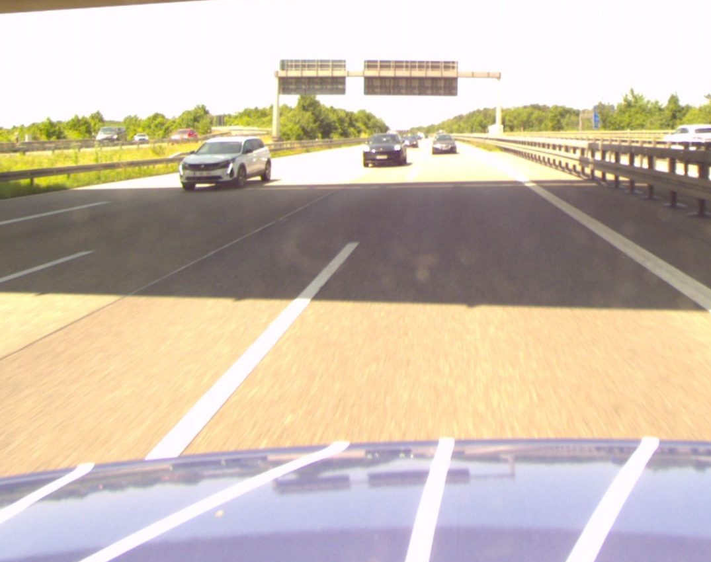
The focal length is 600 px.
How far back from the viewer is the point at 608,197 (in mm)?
13291

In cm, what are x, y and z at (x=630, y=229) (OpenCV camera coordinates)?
(442, -76, 917)

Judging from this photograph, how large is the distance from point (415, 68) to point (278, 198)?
144 ft

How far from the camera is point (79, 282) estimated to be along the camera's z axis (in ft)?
26.4

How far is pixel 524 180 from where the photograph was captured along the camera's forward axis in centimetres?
1830

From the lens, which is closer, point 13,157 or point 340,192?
point 340,192

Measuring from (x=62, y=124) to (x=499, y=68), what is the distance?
4562cm

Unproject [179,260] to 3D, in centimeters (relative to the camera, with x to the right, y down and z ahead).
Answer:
(-239, -36, 911)

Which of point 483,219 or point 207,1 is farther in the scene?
point 207,1

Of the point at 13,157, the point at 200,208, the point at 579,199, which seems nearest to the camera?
the point at 579,199

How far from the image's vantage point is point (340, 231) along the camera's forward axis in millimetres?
10837

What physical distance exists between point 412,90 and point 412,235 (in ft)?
164

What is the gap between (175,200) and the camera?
58.1 ft

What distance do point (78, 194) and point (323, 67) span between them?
132 ft

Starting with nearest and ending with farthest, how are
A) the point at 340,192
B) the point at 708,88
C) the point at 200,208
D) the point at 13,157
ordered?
the point at 200,208 → the point at 340,192 → the point at 13,157 → the point at 708,88

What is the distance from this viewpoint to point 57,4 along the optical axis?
16.7 metres

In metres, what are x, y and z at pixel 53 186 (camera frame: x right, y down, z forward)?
(-10.18, -3.43, 22.42)

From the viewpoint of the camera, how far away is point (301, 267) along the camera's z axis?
8.09 m

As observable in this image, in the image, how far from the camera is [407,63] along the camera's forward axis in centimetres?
5583

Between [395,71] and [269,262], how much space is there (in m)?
51.0

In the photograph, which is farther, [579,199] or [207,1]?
[207,1]

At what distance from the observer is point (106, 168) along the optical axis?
25771 millimetres

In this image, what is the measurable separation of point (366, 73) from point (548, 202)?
46.6 m
